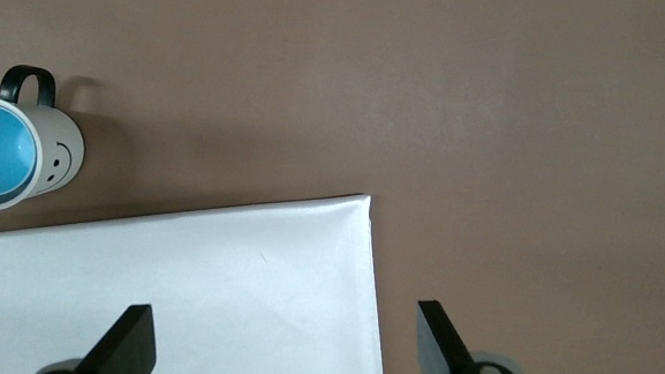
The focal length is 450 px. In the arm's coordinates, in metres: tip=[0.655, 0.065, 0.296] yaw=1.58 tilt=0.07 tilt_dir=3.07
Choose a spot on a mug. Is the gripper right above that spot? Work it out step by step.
Mug: at (12, 152)
Where the gripper would land: (301, 190)
Offset right in the picture ≈ -0.267 m
Offset up in the picture ≈ 0.046 m
Picture right, in the arm's axes = (cos(yaw), sin(yaw)) = (cos(1.58), sin(1.58)) = (-0.009, 1.000)
Picture up, in the arm's axes = (-sin(yaw), cos(yaw)) = (-1.000, -0.009)
Move = offset right × picture right + offset up × picture up = -0.267 × (-0.009, 1.000) + 0.046 × (-1.000, -0.009) = (-0.044, -0.267) m
Target = tip + move = (0.655, 0.065) + (-0.044, -0.267) = (0.611, -0.202) m
Distance to move = √((-0.044)² + (-0.267)²) = 0.271 m
Lined up (within 0.02 m)? 0.271 ≥ 0.02, so no
